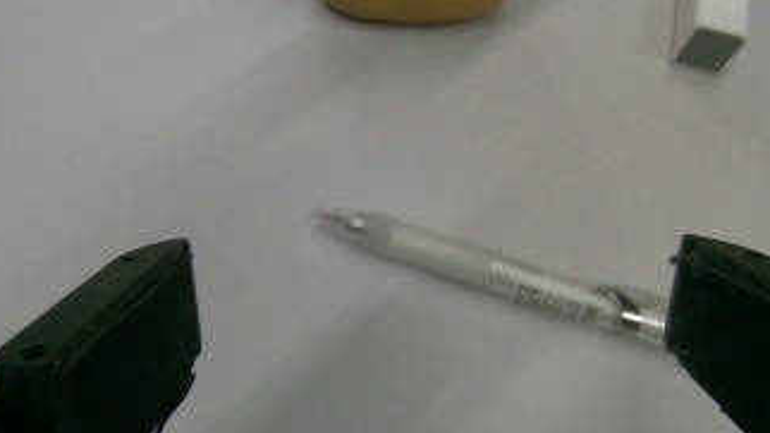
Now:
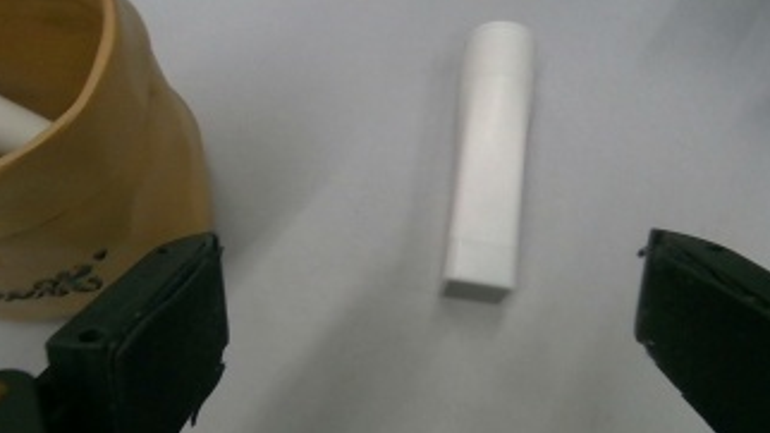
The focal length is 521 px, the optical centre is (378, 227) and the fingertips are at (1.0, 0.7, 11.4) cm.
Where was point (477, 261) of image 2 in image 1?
[718, 18]
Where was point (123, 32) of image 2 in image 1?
out of view
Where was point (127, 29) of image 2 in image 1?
out of view
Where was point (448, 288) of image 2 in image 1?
[688, 44]
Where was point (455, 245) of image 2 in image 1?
[699, 8]
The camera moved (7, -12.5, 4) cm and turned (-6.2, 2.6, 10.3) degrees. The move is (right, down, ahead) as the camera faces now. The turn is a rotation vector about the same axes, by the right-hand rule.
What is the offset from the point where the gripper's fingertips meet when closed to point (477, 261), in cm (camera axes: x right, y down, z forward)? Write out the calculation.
Match in image 1: (718, 18)
Lens distortion: small
With the camera's turn undone = (718, 18) rotated by (6.2, -2.6, -10.3) degrees = (655, -102)
Disparity in y = -102 - 261 = -363 px
Pixels from centre = -102 - 227 = -329 px
Depth = (focal length × move down - pixels from centre × move ahead) / disparity = (521 × (-12.5) - (-329) × 4) / (-363) = (-6512.5 - (-1316)) / (-363) = -5196.5 / (-363) = 14.3 cm
Right of the camera = (x - centre x) × depth / focal length = (477 - 378) × 14.3 / 521 = 2.7 cm
Down from the camera = (y - centre y) × depth / focal length = (261 - 227) × 14.3 / 521 = 0.9 cm
From the fingertips = (right, down, depth) - fingertips = (2.7, 0.9, 14.3) - (1.0, 0.7, 11.4) = (1.7, 0.2, 2.9) cm
Is that point where the fingertips would close? no
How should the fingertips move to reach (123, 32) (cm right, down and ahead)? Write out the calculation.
Match in image 1: out of view, so can't triangulate
Depth ≈ 10.1 cm
Right of the camera = (x - centre x) × depth / focal length = (123 - 378) × 10.1 / 521 = -4.9 cm
Down from the camera = (y - centre y) × depth / focal length = (32 - 227) × 10.1 / 521 = -3.8 cm
From the fingertips = (right, down, depth) - fingertips = (-4.9, -3.8, 10.1) - (1.0, 0.7, 11.4) = (-5.9, -4.5, -1.3) cm
Is that point where the fingertips would close? no
